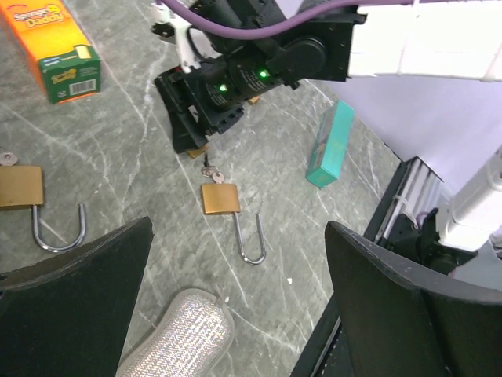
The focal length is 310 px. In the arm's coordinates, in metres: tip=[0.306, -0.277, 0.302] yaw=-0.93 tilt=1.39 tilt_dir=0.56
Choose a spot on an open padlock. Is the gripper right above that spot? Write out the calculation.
Open padlock: at (220, 197)
Going straight down, the gripper lands at: (153, 301)
Gap right in the image ≈ 0.073 m
Gap up in the image ≈ 0.151 m
Image right, in the arm's axes = (cos(yaw), sin(yaw)) = (cos(-0.93), sin(-0.93)) = (0.598, -0.802)
Image up, in the arm's axes = (-sin(yaw), cos(yaw)) = (0.802, 0.598)
Move = gap right · image right + gap up · image up = 0.073 · (0.598, -0.802) + 0.151 · (0.802, 0.598) = (0.165, 0.032) m
Goal = tip + move = (0.306, -0.277) + (0.165, 0.032) = (0.471, -0.245) m
Distance to move = √(0.165² + 0.032²) = 0.168 m
Lined up (within 0.02 m)? 0.168 ≥ 0.02, so no
